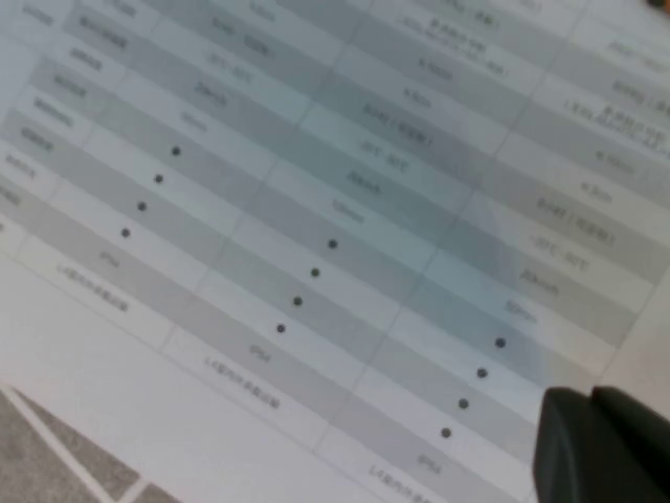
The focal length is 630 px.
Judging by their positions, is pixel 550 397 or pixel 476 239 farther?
pixel 476 239

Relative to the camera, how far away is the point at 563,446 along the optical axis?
0.320ft

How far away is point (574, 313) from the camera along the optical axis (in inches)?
5.91

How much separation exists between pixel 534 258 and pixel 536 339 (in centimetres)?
1.9

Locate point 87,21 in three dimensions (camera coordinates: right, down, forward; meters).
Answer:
(-0.067, -0.067, 0.175)

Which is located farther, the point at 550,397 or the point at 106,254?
the point at 106,254

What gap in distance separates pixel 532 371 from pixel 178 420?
0.286 feet

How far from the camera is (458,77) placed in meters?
0.160

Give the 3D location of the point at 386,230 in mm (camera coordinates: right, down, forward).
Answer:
(13, -9, 158)

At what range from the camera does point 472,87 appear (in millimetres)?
159

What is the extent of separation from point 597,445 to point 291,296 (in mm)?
85

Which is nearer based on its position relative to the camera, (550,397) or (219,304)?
(550,397)

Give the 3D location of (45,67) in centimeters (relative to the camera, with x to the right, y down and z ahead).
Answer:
(-7.8, -5.4, 17.5)

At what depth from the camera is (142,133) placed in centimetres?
16.9

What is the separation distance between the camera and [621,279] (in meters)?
0.149

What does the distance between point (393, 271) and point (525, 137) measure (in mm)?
46

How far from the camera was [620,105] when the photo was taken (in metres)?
0.153

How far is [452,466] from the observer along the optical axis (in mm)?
150

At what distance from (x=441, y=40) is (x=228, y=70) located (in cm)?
5.5

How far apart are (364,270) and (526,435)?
0.177 ft

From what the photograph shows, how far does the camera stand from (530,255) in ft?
0.501
